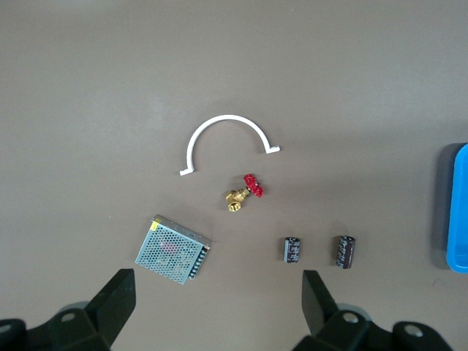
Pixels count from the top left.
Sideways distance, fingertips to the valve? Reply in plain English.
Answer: For the valve: 0.7 cm right.
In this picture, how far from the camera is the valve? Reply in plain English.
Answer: The valve sits about 55.4 cm away.
